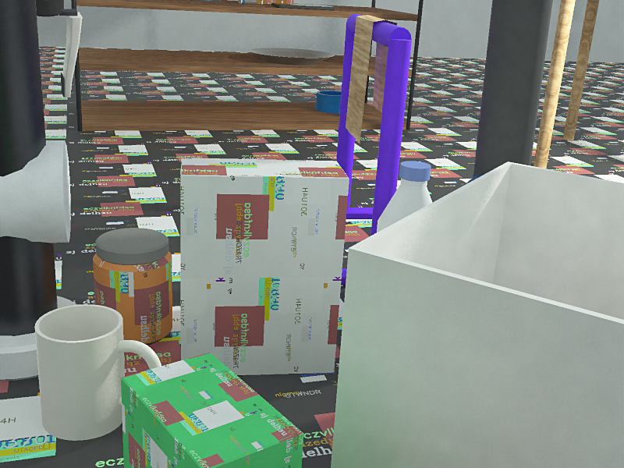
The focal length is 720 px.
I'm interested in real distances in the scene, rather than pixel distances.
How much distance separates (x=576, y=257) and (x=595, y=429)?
0.305 m

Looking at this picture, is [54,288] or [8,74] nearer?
[8,74]

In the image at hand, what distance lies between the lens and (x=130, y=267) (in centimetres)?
71.8

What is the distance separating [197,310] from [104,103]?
1.409 m

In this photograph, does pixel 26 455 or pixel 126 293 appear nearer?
pixel 26 455

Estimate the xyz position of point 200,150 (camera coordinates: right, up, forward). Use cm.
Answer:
(-24.1, 18.0, 157.0)

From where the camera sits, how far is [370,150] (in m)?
1.674

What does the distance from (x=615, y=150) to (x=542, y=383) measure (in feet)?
5.285

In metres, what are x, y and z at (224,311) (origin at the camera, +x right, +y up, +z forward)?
(-0.083, -0.073, 0.684)

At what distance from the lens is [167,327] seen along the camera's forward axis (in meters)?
0.765

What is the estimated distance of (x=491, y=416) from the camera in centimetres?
41.5

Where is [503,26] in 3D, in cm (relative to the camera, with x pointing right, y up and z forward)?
(20.9, 22.6, 78.9)

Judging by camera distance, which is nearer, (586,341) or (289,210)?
(586,341)

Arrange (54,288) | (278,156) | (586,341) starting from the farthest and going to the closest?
(278,156)
(54,288)
(586,341)

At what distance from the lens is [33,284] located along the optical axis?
2.237ft

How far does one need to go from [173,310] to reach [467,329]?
49.5 cm

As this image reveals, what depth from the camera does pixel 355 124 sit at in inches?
39.37

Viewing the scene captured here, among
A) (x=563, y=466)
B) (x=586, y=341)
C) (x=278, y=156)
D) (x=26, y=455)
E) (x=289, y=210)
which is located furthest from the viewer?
(x=278, y=156)

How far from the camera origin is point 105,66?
165.3cm

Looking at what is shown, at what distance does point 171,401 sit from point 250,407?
0.143 feet

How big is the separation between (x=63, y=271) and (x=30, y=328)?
23.8 centimetres

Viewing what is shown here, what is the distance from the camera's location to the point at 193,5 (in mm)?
1664

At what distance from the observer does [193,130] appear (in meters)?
1.759
